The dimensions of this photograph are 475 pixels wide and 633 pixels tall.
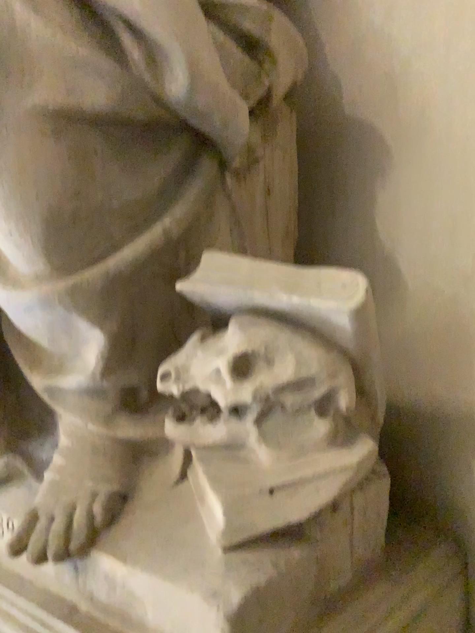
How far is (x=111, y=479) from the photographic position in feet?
3.81

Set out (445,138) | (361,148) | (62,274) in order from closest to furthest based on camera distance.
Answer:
1. (62,274)
2. (445,138)
3. (361,148)

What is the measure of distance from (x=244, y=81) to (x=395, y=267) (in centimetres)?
69

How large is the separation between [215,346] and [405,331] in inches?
29.3

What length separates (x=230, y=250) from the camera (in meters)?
1.41

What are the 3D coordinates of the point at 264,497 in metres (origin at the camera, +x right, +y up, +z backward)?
(0.05, -0.33, -0.95)

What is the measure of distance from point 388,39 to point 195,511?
57.9 inches

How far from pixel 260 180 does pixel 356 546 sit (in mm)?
978

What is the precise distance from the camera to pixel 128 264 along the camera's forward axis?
3.62 feet

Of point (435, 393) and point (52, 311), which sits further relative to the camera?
point (435, 393)

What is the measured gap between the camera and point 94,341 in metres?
1.13

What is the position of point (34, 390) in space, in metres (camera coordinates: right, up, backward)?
(-0.52, -0.20, -1.36)

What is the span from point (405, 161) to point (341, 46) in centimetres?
54

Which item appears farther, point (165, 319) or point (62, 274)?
point (165, 319)

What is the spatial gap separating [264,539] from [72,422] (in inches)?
20.5

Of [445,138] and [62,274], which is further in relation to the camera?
[445,138]

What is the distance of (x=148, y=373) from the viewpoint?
125cm

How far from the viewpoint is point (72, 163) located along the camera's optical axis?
104cm

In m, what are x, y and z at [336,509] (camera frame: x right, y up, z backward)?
(0.21, -0.41, -1.11)

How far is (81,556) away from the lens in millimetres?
1045

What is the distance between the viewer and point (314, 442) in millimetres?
1025

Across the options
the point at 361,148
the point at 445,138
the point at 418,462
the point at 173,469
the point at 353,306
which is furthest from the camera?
the point at 361,148

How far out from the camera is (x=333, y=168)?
1822mm
